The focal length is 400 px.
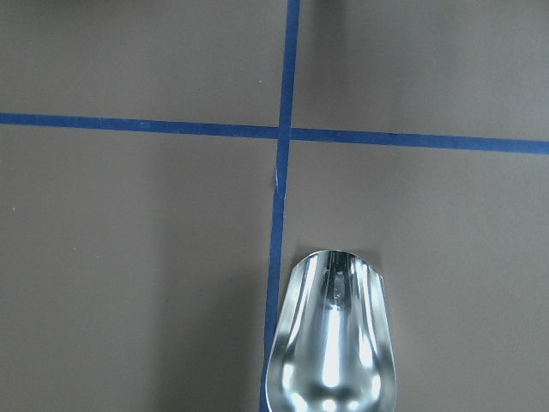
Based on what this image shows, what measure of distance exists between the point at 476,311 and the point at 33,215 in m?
0.388

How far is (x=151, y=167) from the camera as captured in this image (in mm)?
341

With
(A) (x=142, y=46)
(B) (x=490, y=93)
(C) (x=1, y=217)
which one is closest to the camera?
(B) (x=490, y=93)

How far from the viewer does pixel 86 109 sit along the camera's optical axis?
344 mm

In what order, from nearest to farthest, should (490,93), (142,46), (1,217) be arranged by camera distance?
(490,93)
(142,46)
(1,217)

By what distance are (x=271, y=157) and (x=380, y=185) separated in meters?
0.092

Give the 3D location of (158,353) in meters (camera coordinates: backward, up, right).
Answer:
(-0.350, -0.131, -0.104)

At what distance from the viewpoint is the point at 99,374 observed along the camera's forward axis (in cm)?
35.7

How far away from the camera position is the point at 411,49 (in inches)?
12.29

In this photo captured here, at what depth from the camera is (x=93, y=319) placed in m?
0.355

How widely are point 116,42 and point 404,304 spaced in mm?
327

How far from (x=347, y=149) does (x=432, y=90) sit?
3.14 inches

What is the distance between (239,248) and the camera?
0.337m

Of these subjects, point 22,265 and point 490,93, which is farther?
point 22,265

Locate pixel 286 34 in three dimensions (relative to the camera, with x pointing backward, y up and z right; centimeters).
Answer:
(-32.2, 13.8, 0.8)

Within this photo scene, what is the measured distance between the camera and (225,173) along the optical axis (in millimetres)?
334

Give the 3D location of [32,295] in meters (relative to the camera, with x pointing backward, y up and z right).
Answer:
(-0.360, -0.083, -0.221)

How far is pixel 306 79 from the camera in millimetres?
322

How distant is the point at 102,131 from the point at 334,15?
0.713 ft

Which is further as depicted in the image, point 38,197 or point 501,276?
point 38,197

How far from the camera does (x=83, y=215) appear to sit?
350 millimetres

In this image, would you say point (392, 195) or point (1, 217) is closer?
point (392, 195)

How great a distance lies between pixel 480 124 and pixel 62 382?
1.391 feet
